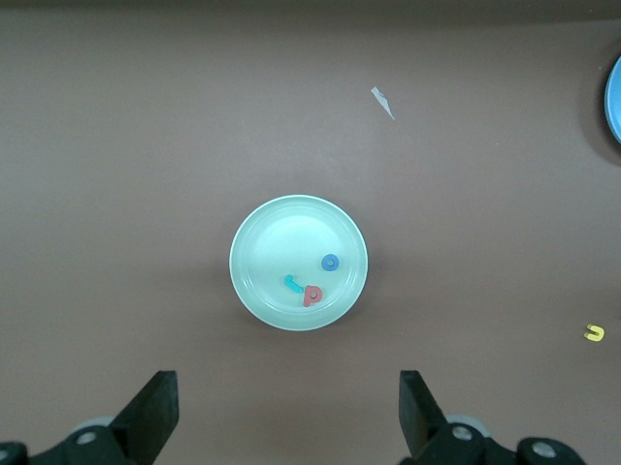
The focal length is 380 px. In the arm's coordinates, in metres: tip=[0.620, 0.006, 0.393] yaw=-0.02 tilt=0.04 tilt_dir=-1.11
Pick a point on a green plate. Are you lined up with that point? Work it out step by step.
Green plate: pixel (276, 242)
Going straight down, the gripper lands at: (301, 245)
Offset right in the picture: about -0.037 m
Offset up in the picture: about 0.005 m
Picture right, in the arm's axes = (cos(yaw), sin(yaw)) = (cos(-0.02), sin(-0.02)) = (1.000, -0.020)
Picture up, in the arm's axes = (-sin(yaw), cos(yaw)) = (0.020, 1.000)
Move = offset right * picture right + offset up * picture up = -0.037 * (1.000, -0.020) + 0.005 * (0.020, 1.000) = (-0.037, 0.006) m
New position = tip + move = (0.620, 0.006) + (-0.037, 0.006) = (0.583, 0.012) m
Length of the move = sqrt((-0.037)^2 + 0.006^2) = 0.037 m
Lined up (within 0.02 m)? 0.037 >= 0.02, so no
